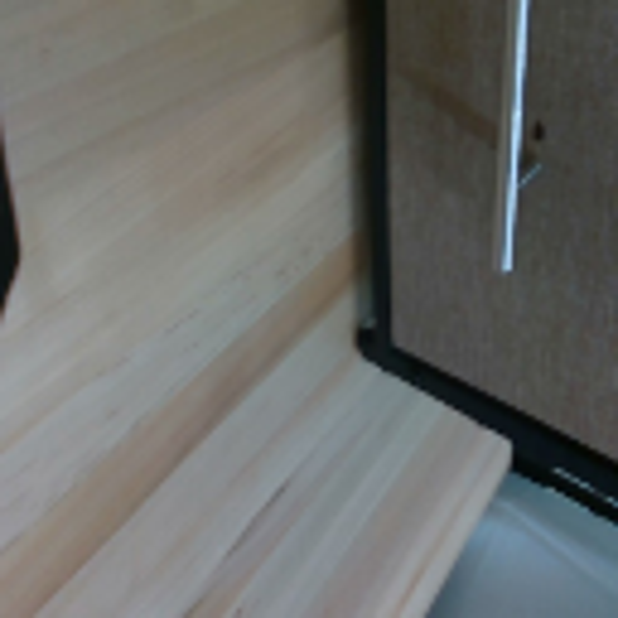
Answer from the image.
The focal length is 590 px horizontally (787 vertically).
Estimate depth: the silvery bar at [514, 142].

approximately 309 millimeters

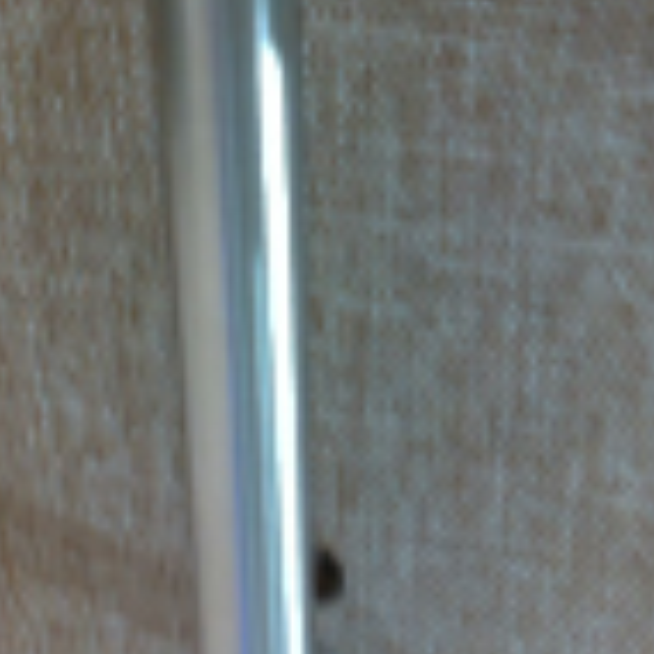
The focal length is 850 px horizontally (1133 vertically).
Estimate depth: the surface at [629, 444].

approximately 101 millimeters

